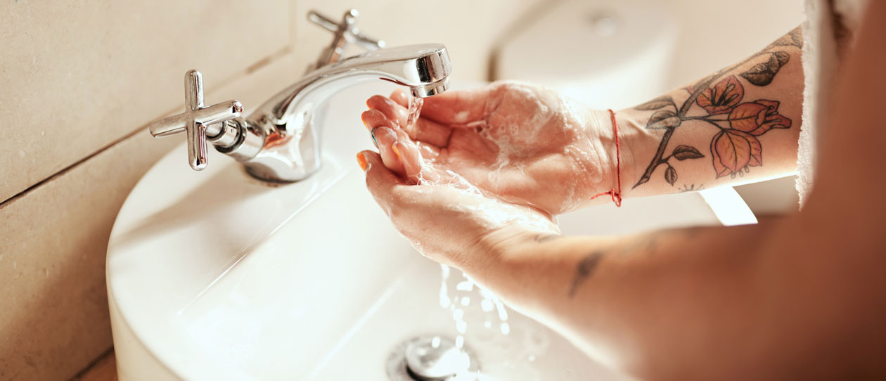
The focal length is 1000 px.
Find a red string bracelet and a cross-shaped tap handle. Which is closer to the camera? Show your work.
Red string bracelet: pixel (617, 166), depth ≈ 72.1 cm
Cross-shaped tap handle: pixel (197, 119), depth ≈ 59.1 cm
Comparison: 59.1 < 72.1
Closer: cross-shaped tap handle
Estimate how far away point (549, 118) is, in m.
0.714
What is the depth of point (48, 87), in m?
0.617
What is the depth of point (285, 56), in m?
0.781
